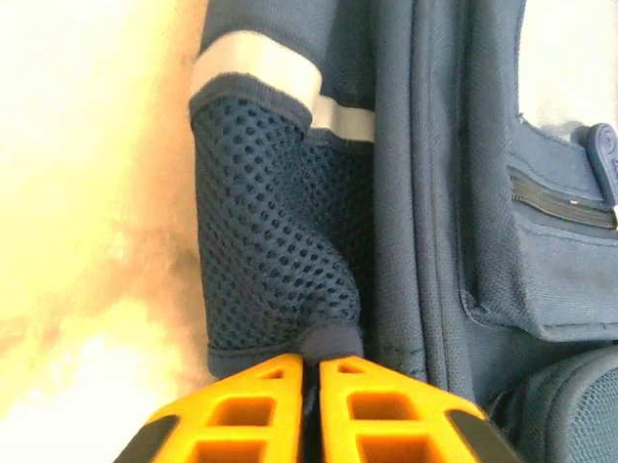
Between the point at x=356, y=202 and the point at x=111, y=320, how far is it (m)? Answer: 0.080
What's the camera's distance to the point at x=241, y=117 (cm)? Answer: 9.2
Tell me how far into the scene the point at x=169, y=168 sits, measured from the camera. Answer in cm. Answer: 11.7
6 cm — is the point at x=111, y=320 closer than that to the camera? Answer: nope
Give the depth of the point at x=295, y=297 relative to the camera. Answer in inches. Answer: 3.6
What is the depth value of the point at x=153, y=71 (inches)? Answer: 4.5
